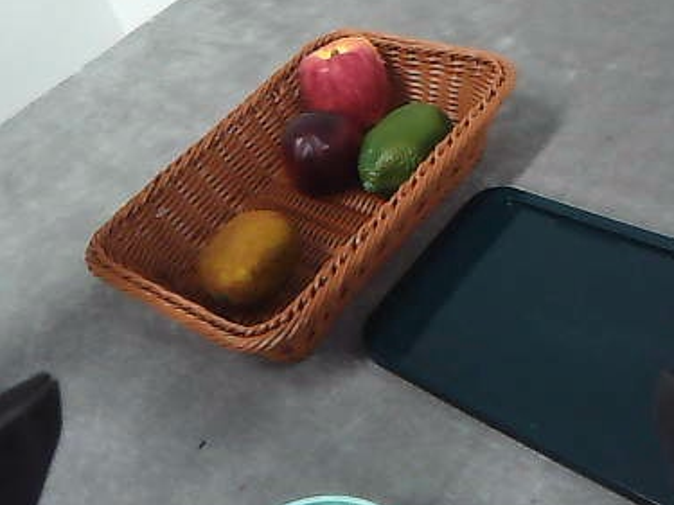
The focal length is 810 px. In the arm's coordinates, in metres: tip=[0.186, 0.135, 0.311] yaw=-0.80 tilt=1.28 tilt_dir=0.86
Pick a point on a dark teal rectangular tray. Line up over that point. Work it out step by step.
Dark teal rectangular tray: at (541, 317)
Going straight down, the gripper lands: below the image
Offset right in the image ≈ 0.034 m
Offset up in the image ≈ 0.259 m
Image right, in the arm's axes = (cos(yaw), sin(yaw)) = (cos(-0.80), sin(-0.80)) = (0.697, -0.717)
Image up, in the arm's axes = (-sin(yaw), cos(yaw)) = (0.717, 0.697)
Move = offset right × image right + offset up × image up = 0.034 × (0.697, -0.717) + 0.259 × (0.717, 0.697) = (0.209, 0.156) m
New position = tip + move = (0.186, 0.135) + (0.209, 0.156) = (0.395, 0.291) m
Length of the move = √(0.209² + 0.156²) = 0.261 m
Lined up already (within 0.02 m)? 0.261 ≥ 0.02, so no
